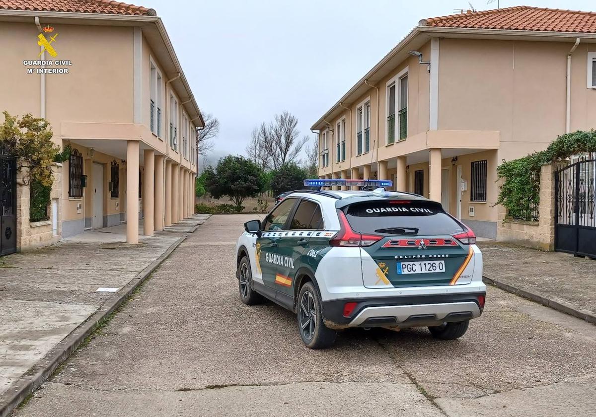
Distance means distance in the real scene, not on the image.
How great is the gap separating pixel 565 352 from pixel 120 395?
4242 mm

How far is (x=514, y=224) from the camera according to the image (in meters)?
15.2

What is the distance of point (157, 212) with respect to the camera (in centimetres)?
2159

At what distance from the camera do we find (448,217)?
565 cm

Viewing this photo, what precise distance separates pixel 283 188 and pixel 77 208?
36.1m

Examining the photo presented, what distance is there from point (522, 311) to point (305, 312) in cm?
353

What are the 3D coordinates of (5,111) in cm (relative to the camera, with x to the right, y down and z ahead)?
(-653, -216, 1224)

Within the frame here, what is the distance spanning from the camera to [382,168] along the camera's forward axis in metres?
21.9

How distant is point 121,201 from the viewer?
24.7 metres

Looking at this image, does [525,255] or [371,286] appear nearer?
[371,286]

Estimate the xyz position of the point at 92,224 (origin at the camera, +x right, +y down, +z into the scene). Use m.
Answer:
(-7.41, 0.56, 19.80)

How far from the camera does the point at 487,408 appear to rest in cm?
401

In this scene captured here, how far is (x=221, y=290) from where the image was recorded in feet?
29.3

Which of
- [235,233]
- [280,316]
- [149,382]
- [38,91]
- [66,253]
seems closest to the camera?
[149,382]

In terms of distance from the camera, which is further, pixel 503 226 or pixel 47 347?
pixel 503 226

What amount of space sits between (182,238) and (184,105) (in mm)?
11360

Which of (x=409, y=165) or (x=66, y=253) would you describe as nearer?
(x=66, y=253)

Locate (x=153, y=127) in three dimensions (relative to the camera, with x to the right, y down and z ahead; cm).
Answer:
(-478, -268, 1812)

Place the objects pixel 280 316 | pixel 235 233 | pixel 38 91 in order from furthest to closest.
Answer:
1. pixel 235 233
2. pixel 38 91
3. pixel 280 316

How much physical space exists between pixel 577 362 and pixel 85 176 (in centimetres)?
1668

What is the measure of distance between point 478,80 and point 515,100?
136cm

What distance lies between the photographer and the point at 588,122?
17.6 m

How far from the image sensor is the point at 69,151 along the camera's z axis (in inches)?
585
